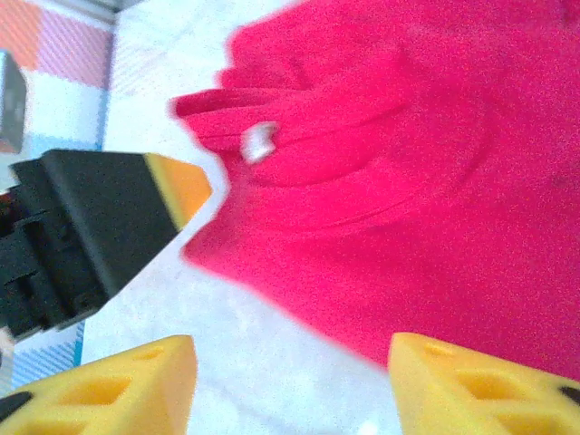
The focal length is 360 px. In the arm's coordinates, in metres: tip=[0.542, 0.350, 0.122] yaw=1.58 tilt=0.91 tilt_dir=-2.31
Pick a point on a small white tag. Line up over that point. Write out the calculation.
Small white tag: pixel (258, 147)
Going straight down, the gripper lands at: (420, 314)
Gap right in the picture ≈ -0.070 m
Gap up in the picture ≈ 0.082 m
Picture right, in the arm's axes = (cos(yaw), sin(yaw)) = (cos(1.58), sin(1.58)) = (-0.009, 1.000)
Picture up, in the arm's axes = (-sin(yaw), cos(yaw)) = (-1.000, -0.009)
Move = gap right · picture right + gap up · picture up = -0.070 · (-0.009, 1.000) + 0.082 · (-1.000, -0.009) = (-0.081, -0.071) m
New position = tip + move = (0.542, 0.350) + (-0.081, -0.071) = (0.461, 0.279) m
Length of the move = √((-0.081)² + (-0.071)²) = 0.108 m
Lined up to begin with (within 0.02 m)? 0.108 ≥ 0.02, so no
